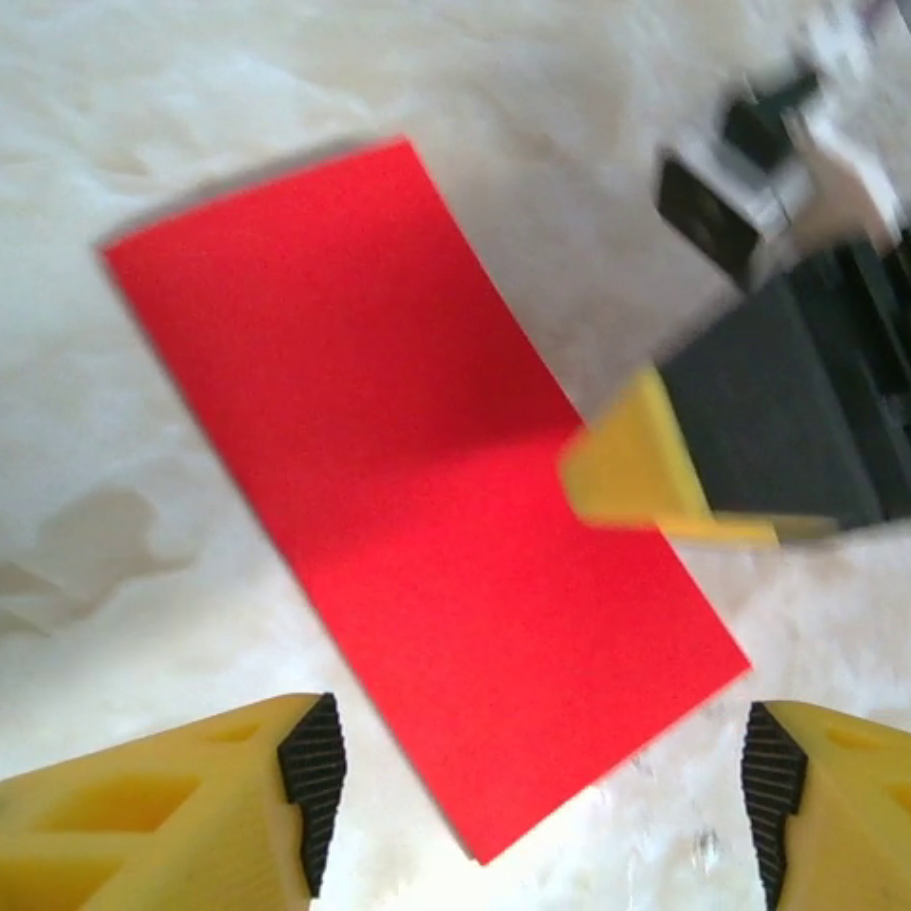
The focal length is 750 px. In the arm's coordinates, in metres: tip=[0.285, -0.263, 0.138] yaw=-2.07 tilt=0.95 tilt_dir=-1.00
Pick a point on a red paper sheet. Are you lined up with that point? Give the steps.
Red paper sheet: pixel (367, 388)
Where the gripper would land if lowered vertically: (276, 727)
Offset right in the picture: about 0.015 m
Offset up in the picture: about 0.098 m
Picture right, in the arm's axes = (cos(yaw), sin(yaw)) = (cos(-2.07), sin(-2.07)) = (-0.479, -0.878)
Picture up, in the arm's axes = (-sin(yaw), cos(yaw)) = (0.878, -0.479)
Move = offset right * picture right + offset up * picture up = 0.015 * (-0.479, -0.878) + 0.098 * (0.878, -0.479) = (0.079, -0.060) m
Goal = tip + move = (0.285, -0.263) + (0.079, -0.060) = (0.364, -0.323) m
Distance to move = sqrt(0.079^2 + (-0.060)^2) = 0.099 m
Lined up (within 0.02 m)? 0.099 >= 0.02, so no
